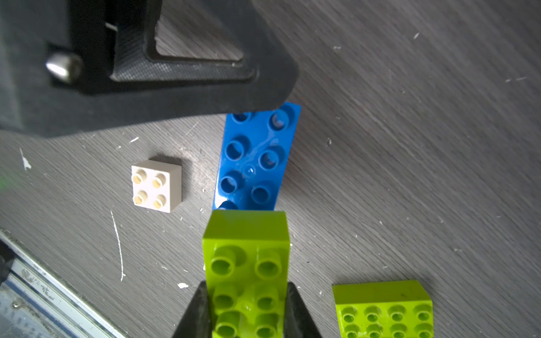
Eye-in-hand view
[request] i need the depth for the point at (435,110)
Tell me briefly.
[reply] About 13.2 cm from the camera.
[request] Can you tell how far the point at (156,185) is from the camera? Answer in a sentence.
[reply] Its depth is about 14.8 cm.
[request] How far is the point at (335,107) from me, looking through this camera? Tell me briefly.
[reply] Roughly 13.8 cm.
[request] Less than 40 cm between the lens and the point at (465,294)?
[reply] Yes.
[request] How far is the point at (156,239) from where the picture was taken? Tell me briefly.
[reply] Approximately 18.6 cm.
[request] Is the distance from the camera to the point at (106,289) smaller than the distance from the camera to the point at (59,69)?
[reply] No.
